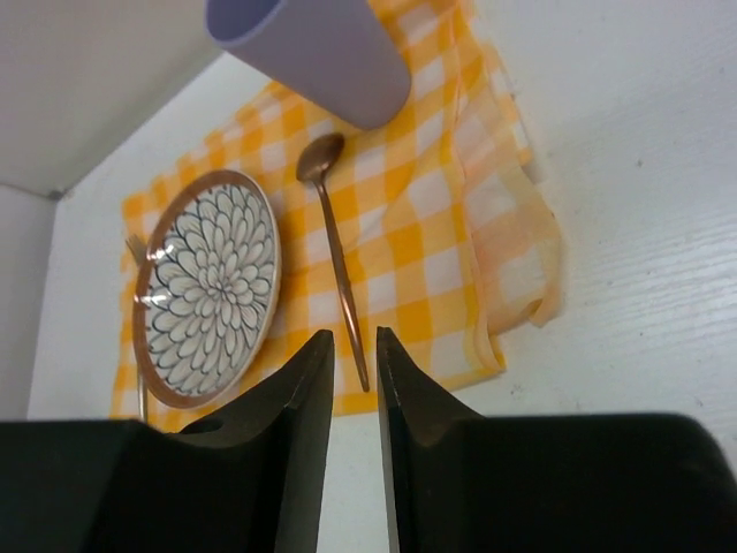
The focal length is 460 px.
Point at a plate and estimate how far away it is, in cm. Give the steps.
Pixel: (211, 271)
Edges: (172, 406), (242, 174)
Apparent span = sqrt((242 - 172)^2 + (406 - 174)^2) = 242 px
True span: about 20.1 cm
Distance = focal length * true span / apparent span = 460 * 20.1 / 242 = 38.2 cm
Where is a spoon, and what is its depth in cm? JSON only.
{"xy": [320, 154], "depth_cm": 35.5}
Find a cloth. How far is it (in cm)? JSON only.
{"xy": [451, 239], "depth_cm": 26.8}
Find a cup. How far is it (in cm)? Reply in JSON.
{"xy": [326, 48], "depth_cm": 26.1}
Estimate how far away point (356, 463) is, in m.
0.30
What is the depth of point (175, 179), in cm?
49.3
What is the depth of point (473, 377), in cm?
24.9
